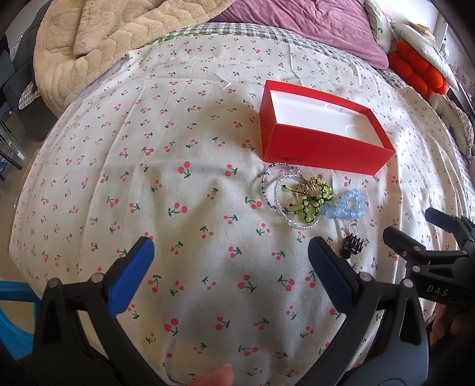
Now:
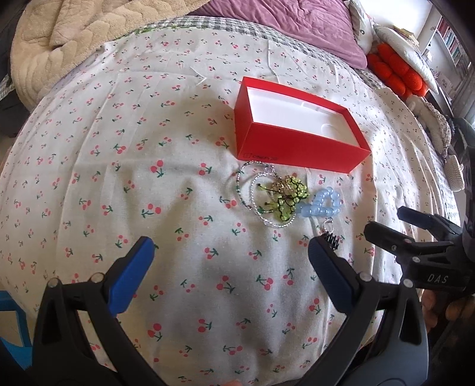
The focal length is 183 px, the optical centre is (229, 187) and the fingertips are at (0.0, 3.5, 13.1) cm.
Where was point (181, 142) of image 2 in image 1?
[208, 144]
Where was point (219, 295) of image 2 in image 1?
[240, 294]
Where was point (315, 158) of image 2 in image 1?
[340, 159]
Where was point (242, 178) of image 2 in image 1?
[268, 180]
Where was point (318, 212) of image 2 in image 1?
[343, 214]
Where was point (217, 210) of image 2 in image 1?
[242, 210]
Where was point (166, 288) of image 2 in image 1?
[186, 283]
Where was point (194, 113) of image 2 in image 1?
[220, 117]
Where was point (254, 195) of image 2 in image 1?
[279, 196]
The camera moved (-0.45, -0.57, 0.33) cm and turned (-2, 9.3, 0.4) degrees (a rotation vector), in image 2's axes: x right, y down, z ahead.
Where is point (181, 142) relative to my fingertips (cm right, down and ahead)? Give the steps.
In image 1: (208, 144)
Lens distortion: small
Corrected for the turn = (208, 144) rotated by (2, -9.3, -0.4) degrees = (176, 136)
Shift in y = 136 - 142 = -6 px, too small to triangulate
Estimated depth ~ 18.5 cm
Right of the camera ~ -5.1 cm
Down from the camera ~ -4.8 cm
From the fingertips = (right, down, depth) - fingertips = (-5.1, -4.8, 18.5) - (0.0, 3.5, 13.1) = (-5.1, -8.3, 5.4) cm
Between the fingers? no
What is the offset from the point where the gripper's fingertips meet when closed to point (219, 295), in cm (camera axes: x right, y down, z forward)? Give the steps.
In image 1: (240, 294)
Lens distortion: too large to triangulate
Estimated depth ~ 13.5 cm
Right of the camera ~ -0.8 cm
Down from the camera ~ 9.2 cm
From the fingertips = (right, down, depth) - fingertips = (-0.8, 9.2, 13.5) - (0.0, 3.5, 13.1) = (-0.8, 5.7, 0.4) cm
Between the fingers? no
